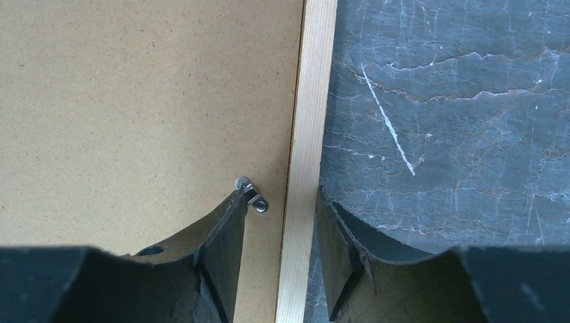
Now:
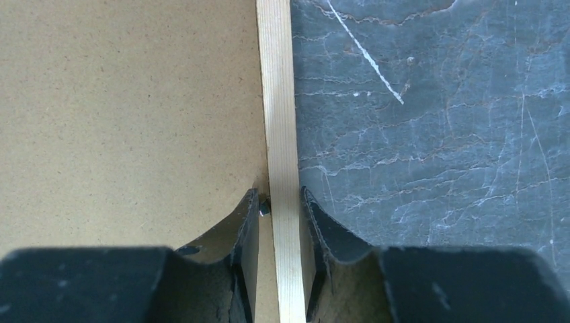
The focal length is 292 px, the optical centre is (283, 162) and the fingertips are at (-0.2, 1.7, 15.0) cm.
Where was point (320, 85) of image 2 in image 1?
[339, 140]
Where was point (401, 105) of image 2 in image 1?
[412, 176]
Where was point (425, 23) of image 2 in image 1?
[448, 106]
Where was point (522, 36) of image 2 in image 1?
[539, 138]
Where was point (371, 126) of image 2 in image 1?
[379, 189]
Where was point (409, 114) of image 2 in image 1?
[418, 186]
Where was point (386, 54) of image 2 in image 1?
[407, 126]
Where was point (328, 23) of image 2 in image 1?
[358, 87]
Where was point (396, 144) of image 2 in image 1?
[400, 212]
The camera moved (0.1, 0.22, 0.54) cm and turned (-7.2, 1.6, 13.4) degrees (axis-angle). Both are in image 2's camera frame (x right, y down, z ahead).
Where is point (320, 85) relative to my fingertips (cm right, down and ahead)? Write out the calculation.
Same point in image 1: (339, 140)
Lens distortion: small
With the camera's turn undone = (339, 140) rotated by (7.2, -1.6, -13.4) degrees = (321, 91)
Shift in y = 91 - 85 = 6 px, too small to triangulate
Estimated depth ≈ 15.5 cm
Right of the camera = (x - centre x) × depth / focal length = (320 - 283) × 15.5 / 292 = 2.0 cm
Down from the camera = (y - centre y) × depth / focal length = (85 - 162) × 15.5 / 292 = -4.1 cm
Offset = (right, down, depth) - fingertips = (2.0, -4.1, 15.5) - (-0.2, 1.7, 15.0) = (2.2, -5.8, 0.5) cm
If I closed now, would that point be between the fingertips? no
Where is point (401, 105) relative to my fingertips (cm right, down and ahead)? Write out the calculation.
Same point in image 1: (412, 176)
Lens distortion: small
With the camera's turn undone = (412, 176) rotated by (7.2, -1.6, -13.4) degrees = (399, 110)
Shift in y = 110 - 105 = 5 px, too small to triangulate
Estimated depth ≈ 16.2 cm
Right of the camera = (x - centre x) × depth / focal length = (401 - 283) × 16.2 / 292 = 6.5 cm
Down from the camera = (y - centre y) × depth / focal length = (105 - 162) × 16.2 / 292 = -3.2 cm
Offset = (right, down, depth) - fingertips = (6.5, -3.2, 16.2) - (-0.2, 1.7, 15.0) = (6.7, -4.9, 1.2) cm
If I closed now, would that point be between the fingertips? no
